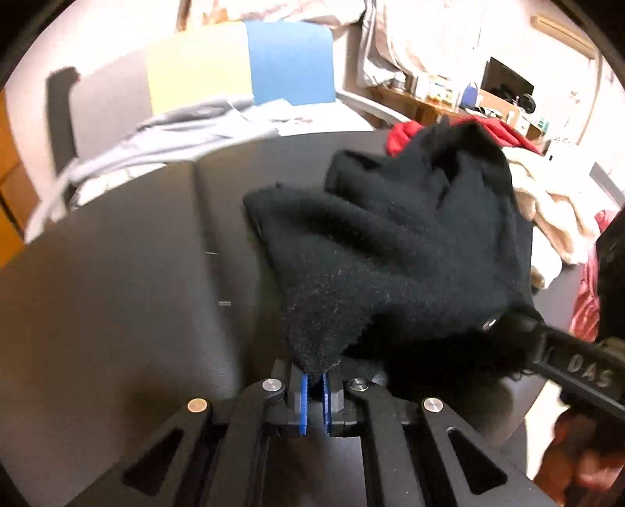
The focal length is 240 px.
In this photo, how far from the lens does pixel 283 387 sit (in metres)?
0.078

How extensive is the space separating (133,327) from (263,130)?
61.3 cm

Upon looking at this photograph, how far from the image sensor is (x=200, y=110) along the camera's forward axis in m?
0.585

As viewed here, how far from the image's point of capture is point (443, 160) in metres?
0.222

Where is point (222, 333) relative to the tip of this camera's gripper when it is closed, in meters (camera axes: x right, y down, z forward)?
(-0.064, 0.009, 0.031)

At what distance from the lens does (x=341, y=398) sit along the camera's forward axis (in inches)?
2.96

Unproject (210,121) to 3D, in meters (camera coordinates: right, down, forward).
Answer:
(-0.323, -0.485, 0.608)

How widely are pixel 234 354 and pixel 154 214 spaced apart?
0.211 m

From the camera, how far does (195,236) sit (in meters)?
0.221

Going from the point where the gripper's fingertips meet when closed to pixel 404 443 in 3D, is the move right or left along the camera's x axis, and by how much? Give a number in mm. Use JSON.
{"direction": "right", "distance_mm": 25}

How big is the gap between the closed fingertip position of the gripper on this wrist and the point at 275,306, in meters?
0.056

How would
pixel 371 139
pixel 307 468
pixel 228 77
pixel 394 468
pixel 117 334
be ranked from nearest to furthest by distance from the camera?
pixel 394 468
pixel 307 468
pixel 117 334
pixel 371 139
pixel 228 77

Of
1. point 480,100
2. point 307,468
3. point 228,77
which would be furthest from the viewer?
point 480,100

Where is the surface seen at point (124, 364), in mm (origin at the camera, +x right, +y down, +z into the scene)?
(-146, 71, 135)

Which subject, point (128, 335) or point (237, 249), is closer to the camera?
point (128, 335)

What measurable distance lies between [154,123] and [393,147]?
0.749 meters

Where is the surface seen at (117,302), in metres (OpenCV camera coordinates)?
(-0.180, 0.027, 0.168)

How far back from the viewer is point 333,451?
115 millimetres

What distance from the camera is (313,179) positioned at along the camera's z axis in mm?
294

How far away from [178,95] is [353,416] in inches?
38.65

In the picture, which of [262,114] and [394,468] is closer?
[394,468]

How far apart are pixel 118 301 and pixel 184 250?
0.274 feet

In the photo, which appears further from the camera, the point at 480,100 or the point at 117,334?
the point at 480,100

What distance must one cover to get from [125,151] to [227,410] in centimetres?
81.0

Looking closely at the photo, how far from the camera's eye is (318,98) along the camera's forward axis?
799 millimetres

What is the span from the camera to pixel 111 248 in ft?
0.686

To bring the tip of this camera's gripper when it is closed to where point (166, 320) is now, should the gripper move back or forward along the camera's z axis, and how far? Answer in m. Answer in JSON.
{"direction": "forward", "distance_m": 0.033}
